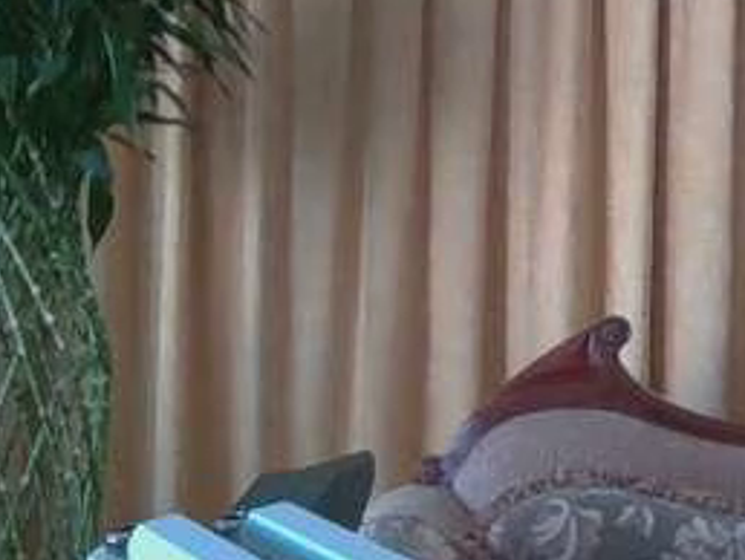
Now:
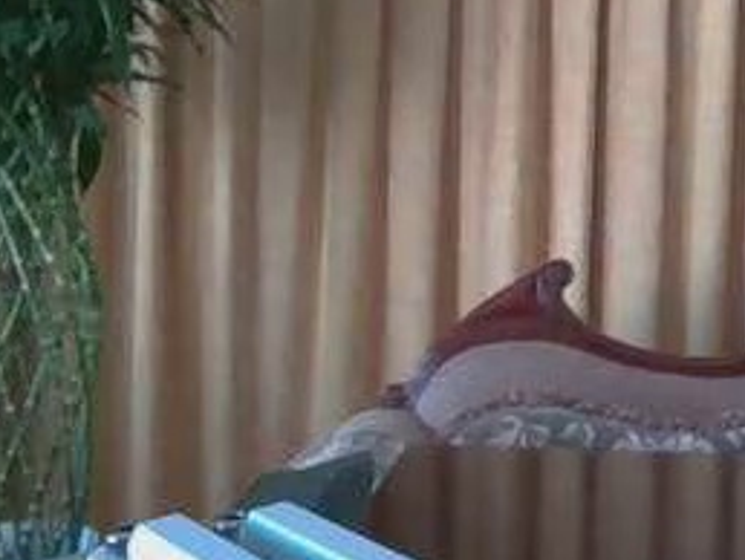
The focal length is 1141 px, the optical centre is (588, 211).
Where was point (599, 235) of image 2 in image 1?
[660, 288]
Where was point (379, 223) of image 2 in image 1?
[421, 275]
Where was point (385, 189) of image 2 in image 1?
[427, 238]
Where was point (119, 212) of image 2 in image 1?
[144, 266]
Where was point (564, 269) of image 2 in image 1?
[621, 327]
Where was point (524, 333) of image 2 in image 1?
[575, 399]
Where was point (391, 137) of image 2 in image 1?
[433, 181]
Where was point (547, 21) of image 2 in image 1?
[601, 53]
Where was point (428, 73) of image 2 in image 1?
[473, 112]
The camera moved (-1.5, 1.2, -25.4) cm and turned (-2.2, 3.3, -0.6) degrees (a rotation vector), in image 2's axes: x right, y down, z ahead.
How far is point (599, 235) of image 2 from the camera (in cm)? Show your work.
Same point in image 1: (660, 288)
Lens distortion: small
Corrected for the turn = (660, 288) rotated by (2.2, -3.3, 0.6) degrees = (594, 244)
Disparity in y = 244 - 235 = 9 px, too small to triangulate
Depth by eye: about 283.1 cm
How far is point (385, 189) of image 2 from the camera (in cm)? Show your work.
Same point in image 1: (427, 238)
Lens distortion: small
Corrected for the turn = (427, 238) rotated by (2.2, -3.3, 0.6) degrees = (359, 192)
Disparity in x = 359 - 385 = -26 px
Pixels from centre = 359 - 588 = -229 px
Depth = (focal length * move right - pixels from centre * move ahead) / disparity = (1141 * (-1.5) - (-229) * (-25.4)) / (-26) = (-1711.5 - 5816.6) / (-26) = -7528.1 / (-26) = 289.5 cm
